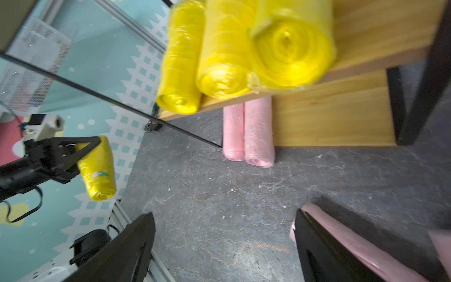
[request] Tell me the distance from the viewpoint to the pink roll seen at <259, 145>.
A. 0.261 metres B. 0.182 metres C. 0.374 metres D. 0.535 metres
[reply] A
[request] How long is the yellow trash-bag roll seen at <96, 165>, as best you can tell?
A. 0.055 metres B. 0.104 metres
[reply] B
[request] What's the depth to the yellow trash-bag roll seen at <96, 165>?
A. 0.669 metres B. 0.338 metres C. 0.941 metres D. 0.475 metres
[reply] B
